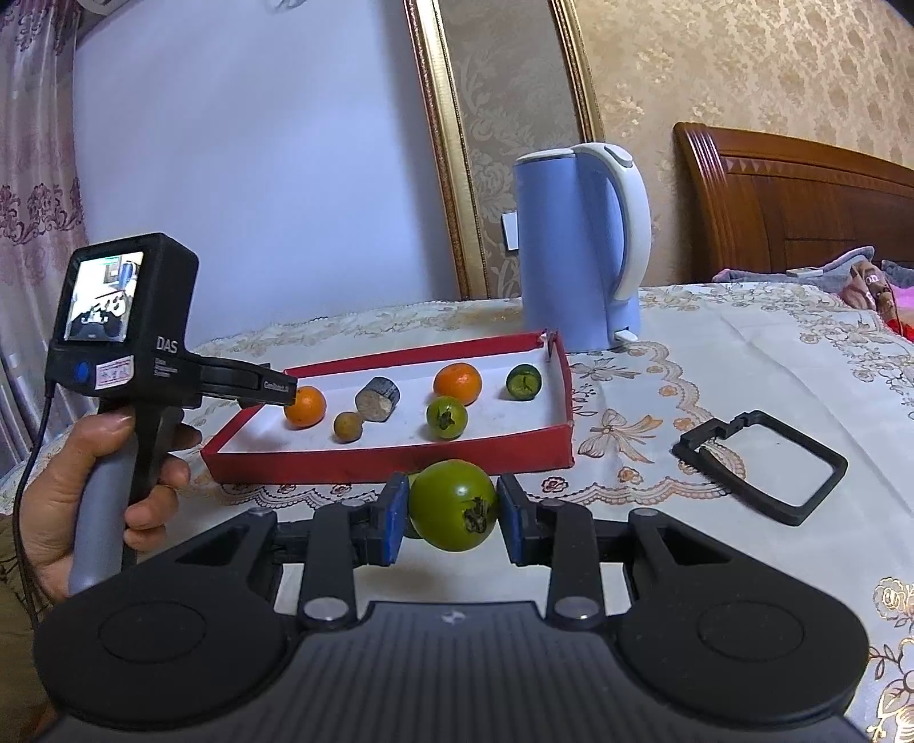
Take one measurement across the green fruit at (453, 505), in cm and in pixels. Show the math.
Actual size ~ 3.1 cm
Edge pixels: (453, 459), (453, 552)
Size in the image = 552 - 459 = 93 px
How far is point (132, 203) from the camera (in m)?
1.01
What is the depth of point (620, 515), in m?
0.23
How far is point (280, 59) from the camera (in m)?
0.87
